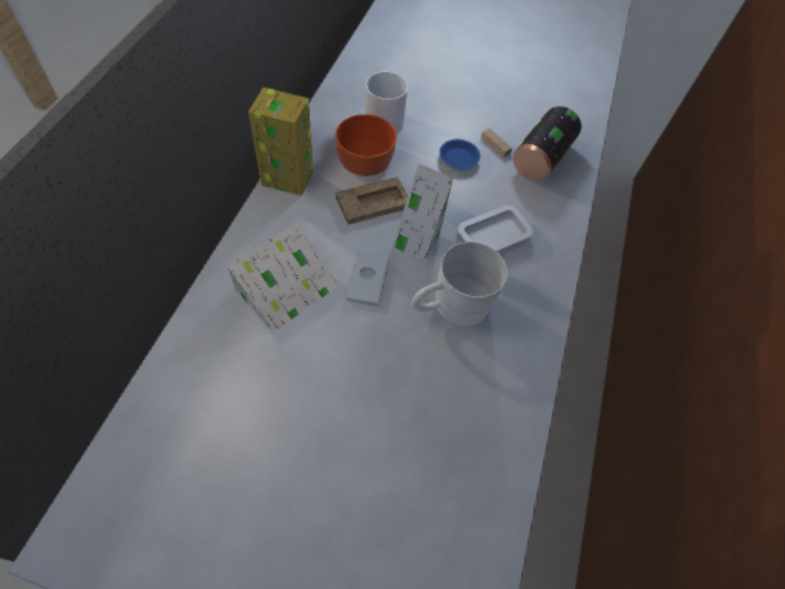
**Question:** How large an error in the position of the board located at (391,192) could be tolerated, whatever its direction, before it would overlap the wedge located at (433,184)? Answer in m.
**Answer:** 0.022 m

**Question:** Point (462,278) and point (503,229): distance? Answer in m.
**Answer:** 0.113 m

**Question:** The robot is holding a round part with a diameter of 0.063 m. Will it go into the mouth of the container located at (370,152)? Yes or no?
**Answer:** Yes

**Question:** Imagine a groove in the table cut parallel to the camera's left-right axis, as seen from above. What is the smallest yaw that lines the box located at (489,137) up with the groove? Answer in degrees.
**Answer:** 53°

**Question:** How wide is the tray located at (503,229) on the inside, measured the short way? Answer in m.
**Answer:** 0.048 m

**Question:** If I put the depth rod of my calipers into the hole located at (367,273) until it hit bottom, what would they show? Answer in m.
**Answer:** 0.008 m

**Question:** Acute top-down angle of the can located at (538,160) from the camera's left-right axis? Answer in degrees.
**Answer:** 55°

